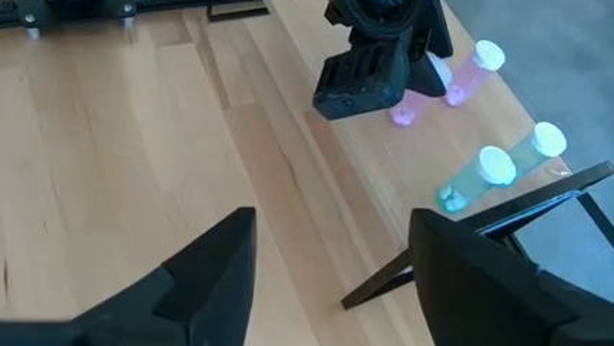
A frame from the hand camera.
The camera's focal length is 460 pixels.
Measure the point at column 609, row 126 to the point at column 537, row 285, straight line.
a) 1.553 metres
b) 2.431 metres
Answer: b
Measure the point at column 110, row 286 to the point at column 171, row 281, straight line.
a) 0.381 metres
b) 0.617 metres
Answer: a
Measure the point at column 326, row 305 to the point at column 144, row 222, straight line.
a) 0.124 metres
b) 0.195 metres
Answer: b
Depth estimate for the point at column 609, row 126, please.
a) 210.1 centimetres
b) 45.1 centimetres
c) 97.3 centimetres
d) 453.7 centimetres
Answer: a
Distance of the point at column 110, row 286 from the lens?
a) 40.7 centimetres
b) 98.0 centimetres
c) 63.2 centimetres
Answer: a
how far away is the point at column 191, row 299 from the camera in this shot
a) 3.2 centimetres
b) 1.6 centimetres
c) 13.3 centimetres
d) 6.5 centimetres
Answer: d
